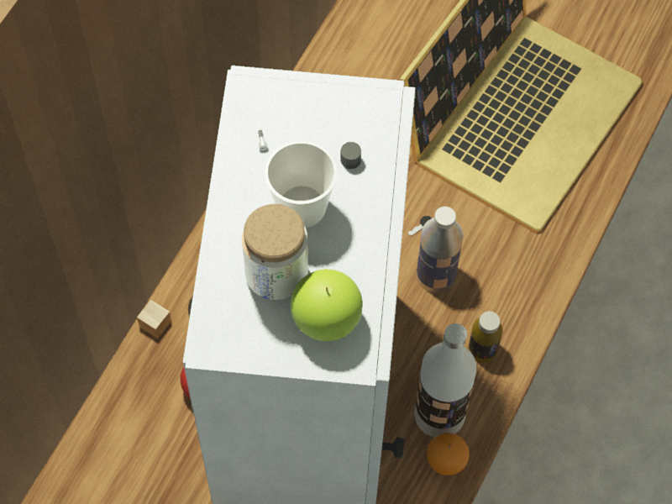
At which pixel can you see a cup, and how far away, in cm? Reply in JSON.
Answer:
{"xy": [301, 179], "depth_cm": 179.3}

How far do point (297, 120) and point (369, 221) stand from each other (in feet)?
0.53

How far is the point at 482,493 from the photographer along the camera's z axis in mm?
3114

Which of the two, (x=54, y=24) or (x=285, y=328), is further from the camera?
(x=54, y=24)

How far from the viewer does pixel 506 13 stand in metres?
2.54

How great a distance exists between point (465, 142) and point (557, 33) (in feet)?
0.89

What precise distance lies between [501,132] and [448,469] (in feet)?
1.95

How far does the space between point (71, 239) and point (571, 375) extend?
1124 millimetres

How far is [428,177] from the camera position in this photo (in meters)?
2.49

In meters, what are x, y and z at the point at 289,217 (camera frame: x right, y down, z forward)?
(-0.050, -0.037, 1.667)

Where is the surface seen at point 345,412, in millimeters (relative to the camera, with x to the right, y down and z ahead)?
(11, 186, 1781)

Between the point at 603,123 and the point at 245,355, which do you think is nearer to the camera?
the point at 245,355

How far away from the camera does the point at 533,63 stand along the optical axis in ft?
8.46

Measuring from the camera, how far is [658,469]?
10.302 ft

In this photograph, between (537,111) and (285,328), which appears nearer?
(285,328)

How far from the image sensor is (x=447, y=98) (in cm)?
248.3

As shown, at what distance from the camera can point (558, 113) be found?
253.5 centimetres

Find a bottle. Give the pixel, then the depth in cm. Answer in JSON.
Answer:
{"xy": [439, 251], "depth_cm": 227.5}

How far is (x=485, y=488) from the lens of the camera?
311.9 cm
